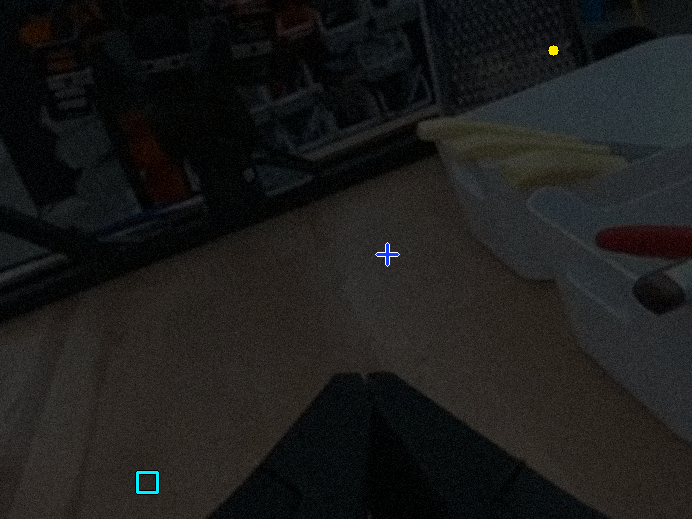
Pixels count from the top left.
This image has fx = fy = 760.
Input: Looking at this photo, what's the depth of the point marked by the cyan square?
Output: Approximately 408 mm
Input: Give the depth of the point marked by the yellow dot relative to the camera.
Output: Approximately 638 mm
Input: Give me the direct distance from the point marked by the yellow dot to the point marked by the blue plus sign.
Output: Approximately 227 mm
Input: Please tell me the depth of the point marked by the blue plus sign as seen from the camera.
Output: Approximately 581 mm
